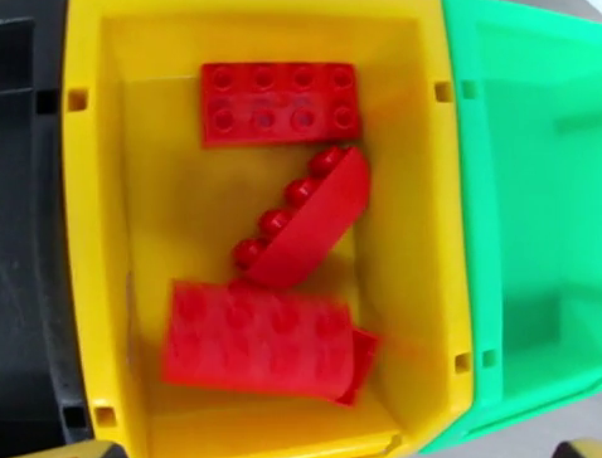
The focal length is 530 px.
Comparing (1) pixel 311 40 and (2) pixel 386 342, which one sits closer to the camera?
(1) pixel 311 40

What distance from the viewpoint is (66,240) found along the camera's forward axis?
13.6 centimetres

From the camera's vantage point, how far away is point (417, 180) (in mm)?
175

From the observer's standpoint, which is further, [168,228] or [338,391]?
[168,228]

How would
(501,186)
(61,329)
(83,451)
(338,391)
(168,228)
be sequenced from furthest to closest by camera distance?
(501,186) > (168,228) > (338,391) > (61,329) > (83,451)

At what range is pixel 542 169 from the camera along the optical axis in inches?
10.09

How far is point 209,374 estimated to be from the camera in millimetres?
178

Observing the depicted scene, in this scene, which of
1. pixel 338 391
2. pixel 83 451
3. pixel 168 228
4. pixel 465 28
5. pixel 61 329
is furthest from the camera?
pixel 168 228

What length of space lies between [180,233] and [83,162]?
0.09 m

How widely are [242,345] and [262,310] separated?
0.047 ft

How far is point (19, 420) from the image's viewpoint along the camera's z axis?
0.20m

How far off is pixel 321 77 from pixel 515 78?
0.11m

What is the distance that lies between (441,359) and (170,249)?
4.58 inches

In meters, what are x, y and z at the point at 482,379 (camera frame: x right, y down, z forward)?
(0.060, 0.050, 0.164)

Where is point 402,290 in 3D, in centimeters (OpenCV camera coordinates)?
(3.7, 2.2, 19.2)

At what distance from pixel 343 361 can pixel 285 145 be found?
9.4 cm

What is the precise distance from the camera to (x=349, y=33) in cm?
17.4

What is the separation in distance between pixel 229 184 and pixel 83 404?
114 millimetres

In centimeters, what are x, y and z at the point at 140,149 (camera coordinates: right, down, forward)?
(-6.7, -3.3, 21.1)

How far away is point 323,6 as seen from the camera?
155 mm

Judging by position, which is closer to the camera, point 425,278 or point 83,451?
point 83,451

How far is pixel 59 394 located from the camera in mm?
132

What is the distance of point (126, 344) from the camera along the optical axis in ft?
0.54
